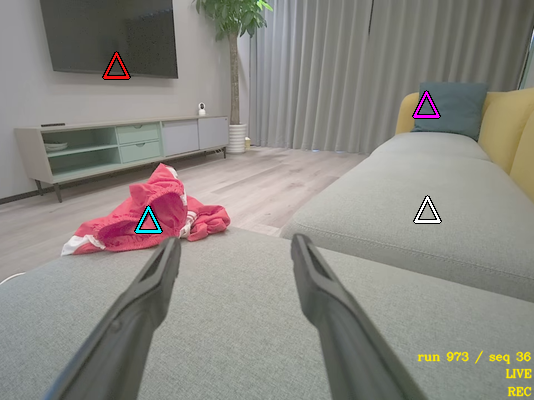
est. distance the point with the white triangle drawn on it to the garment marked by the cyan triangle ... 0.59 m
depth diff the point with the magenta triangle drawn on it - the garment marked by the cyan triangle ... 1.99 m
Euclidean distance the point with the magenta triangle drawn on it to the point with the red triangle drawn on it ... 2.58 m
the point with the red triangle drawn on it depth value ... 2.22 m
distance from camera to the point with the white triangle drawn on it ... 0.65 m
